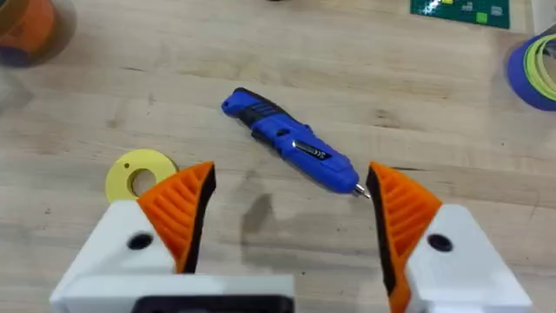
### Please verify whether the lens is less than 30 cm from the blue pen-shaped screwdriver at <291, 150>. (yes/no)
no

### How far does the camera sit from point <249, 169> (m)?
0.436 m

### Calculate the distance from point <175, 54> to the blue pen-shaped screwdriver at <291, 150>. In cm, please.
23.1 cm

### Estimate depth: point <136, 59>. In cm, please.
46.3 cm

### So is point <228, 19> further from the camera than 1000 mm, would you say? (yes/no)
no

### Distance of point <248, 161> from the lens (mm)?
438 mm

